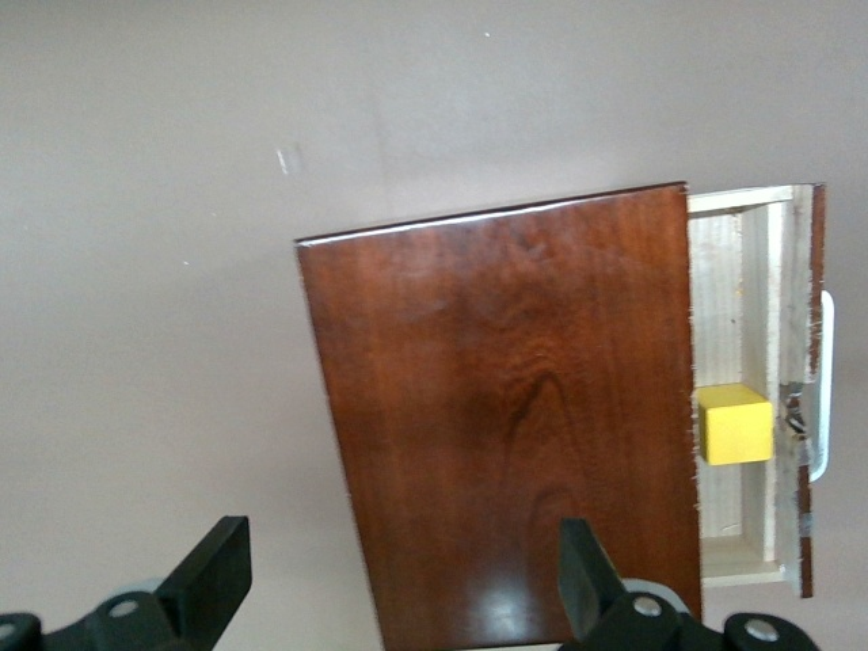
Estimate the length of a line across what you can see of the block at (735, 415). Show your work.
Physical size ≈ 6.4 cm
Edges: (733, 383), (739, 463)
Apparent size = √((739 - 733)² + (463 - 383)²) = 80 px
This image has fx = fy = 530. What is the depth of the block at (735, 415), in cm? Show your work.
Distance from the camera = focal length × physical size / apparent size = 530 × 6.4 / 80 = 42.4 cm
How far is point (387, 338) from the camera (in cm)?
36.3
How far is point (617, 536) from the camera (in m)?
0.390
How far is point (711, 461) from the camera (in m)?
0.413
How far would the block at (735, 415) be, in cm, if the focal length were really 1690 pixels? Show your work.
Distance from the camera = focal length × physical size / apparent size = 1690 × 6.4 / 80 = 135.2 cm
